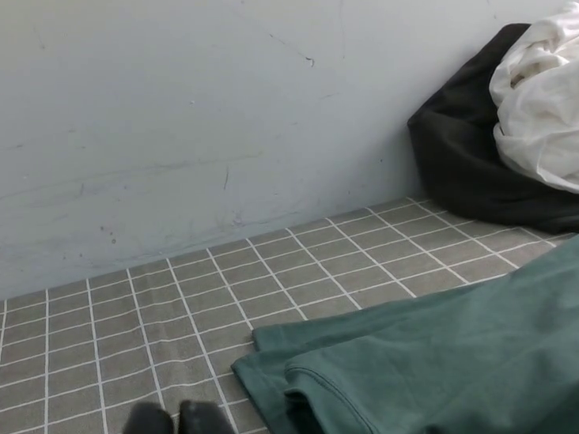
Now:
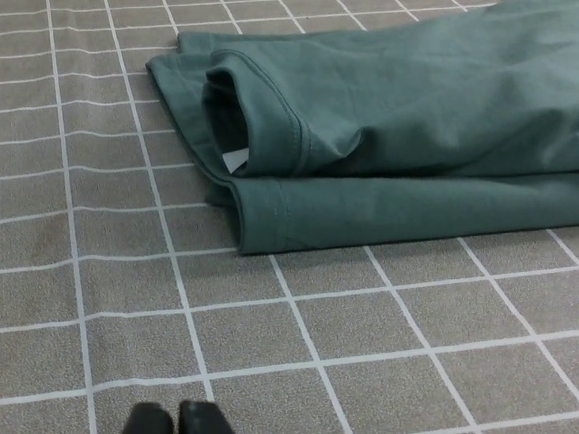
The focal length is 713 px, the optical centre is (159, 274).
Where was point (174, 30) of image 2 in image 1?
[248, 325]
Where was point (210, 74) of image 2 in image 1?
[287, 392]
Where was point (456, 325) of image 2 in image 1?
out of view
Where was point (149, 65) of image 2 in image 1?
[233, 367]
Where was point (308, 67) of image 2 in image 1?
[367, 367]
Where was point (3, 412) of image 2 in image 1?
out of view
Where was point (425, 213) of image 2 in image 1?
out of view
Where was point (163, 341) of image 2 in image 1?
out of view
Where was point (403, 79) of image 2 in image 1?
[451, 366]
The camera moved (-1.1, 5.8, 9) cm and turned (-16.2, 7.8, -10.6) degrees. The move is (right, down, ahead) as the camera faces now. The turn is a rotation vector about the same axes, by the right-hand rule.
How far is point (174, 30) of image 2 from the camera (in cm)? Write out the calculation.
In image 1: (248, 325)
Lens distortion: small
Without the rotation = (248, 325) rotated by (16.2, -7.8, 10.6) degrees = (159, 129)
Shift in y = 129 − 30 = 99 px
Pixels from centre = 129 − 274 = -145 px
Depth = (focal length × move down − pixels from centre × move ahead) / shift = (713 × 5.8 − (-145) × 9) / 99 = (4135.4 − (-1305)) / 99 = 5440.4 / 99 = 55.0 cm
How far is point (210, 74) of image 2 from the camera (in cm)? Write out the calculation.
In image 1: (287, 392)
Lens distortion: small
Without the rotation = (287, 392) rotated by (16.2, -7.8, 10.6) degrees = (183, 202)
Shift in y = 202 − 74 = 128 px
Pixels from centre = 202 − 274 = -72 px
Depth = (focal length × move down − pixels from centre × move ahead) / shift = (713 × 5.8 − (-72) × 9) / 128 = (4135.4 − (-648)) / 128 = 4783.4 / 128 = 37.4 cm
